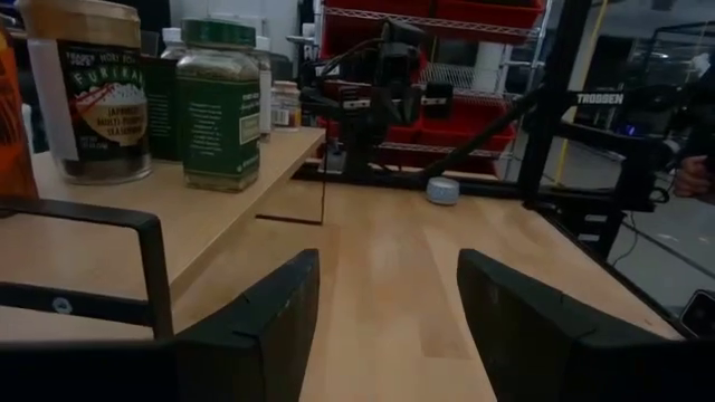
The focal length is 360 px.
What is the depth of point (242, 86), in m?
0.227
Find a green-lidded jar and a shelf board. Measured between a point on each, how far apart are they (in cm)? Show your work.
Green-lidded jar: at (219, 102), depth ≈ 22.3 cm
Shelf board: at (169, 211), depth ≈ 21.1 cm
Offset in the image plane ≈ 7.2 cm
Depth offset = 22.3 - 21.1 = 1.2 cm
Total distance = √(offset in the image plane² + depth offset²) = √(7.2² + 1.2²) = 7.3 cm
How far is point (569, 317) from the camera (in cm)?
6.5
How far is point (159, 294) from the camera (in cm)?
14.1
